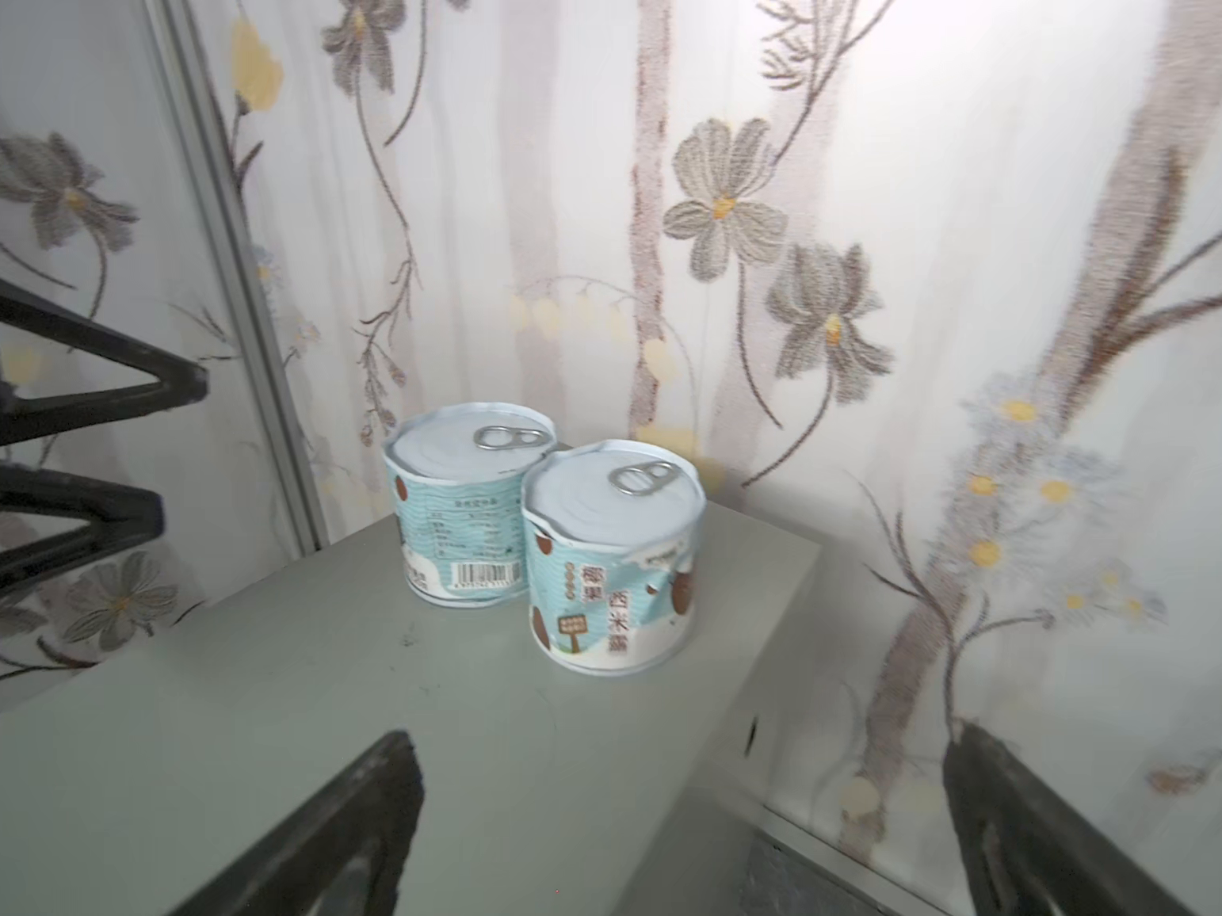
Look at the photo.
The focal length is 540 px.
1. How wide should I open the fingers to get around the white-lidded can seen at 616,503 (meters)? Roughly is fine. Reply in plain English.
The width across the white-lidded can seen at 616,503 works out to 0.06 m.
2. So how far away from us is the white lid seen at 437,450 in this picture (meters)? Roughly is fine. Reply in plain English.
The range from the camera to the white lid seen at 437,450 is 0.24 m.
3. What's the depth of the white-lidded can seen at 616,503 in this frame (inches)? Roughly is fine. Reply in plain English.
The depth of the white-lidded can seen at 616,503 is 8 in.
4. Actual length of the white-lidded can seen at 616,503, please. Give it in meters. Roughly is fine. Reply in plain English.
Measured end to end, the white-lidded can seen at 616,503 is approximately 0.10 m.
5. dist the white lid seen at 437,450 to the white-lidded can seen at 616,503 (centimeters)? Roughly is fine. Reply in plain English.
distance from the white lid seen at 437,450 to the white-lidded can seen at 616,503 is roughly 9 cm
